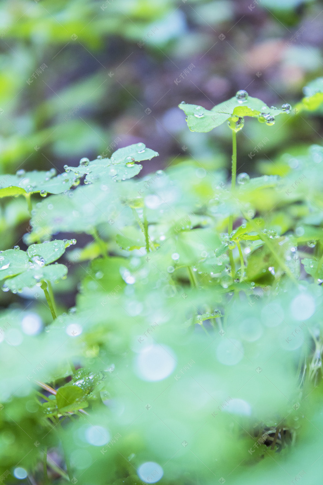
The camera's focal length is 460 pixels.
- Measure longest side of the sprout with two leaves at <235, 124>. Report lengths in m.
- Approx. 0.05 m
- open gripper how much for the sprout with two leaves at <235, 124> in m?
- Approx. 0.03 m
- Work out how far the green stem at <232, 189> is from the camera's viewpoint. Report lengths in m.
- Approx. 0.13 m
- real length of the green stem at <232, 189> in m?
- Approx. 0.04 m
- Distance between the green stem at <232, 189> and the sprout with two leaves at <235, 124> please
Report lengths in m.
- Approx. 0.02 m
